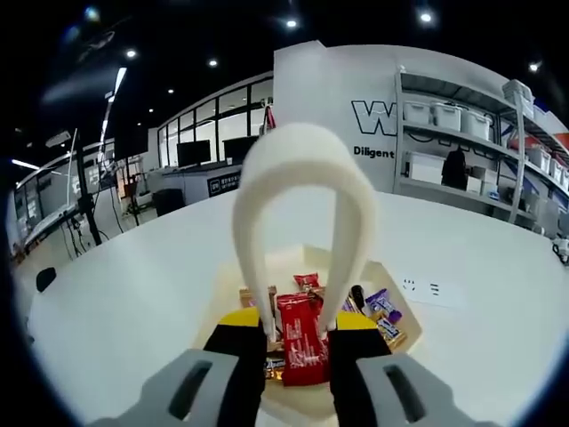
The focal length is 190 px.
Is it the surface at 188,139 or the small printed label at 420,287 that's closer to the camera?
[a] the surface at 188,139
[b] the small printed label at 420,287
b
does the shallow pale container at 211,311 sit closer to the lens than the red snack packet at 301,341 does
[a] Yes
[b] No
b
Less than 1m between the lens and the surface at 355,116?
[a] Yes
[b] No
b
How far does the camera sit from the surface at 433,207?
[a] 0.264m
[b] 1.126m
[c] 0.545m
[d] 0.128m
c
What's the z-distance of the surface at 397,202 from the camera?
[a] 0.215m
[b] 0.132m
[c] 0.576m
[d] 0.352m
c
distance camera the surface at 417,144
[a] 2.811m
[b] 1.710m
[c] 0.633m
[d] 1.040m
b
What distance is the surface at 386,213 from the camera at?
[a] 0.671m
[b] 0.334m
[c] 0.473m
c
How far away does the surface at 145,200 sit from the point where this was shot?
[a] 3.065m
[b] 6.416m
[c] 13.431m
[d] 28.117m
a
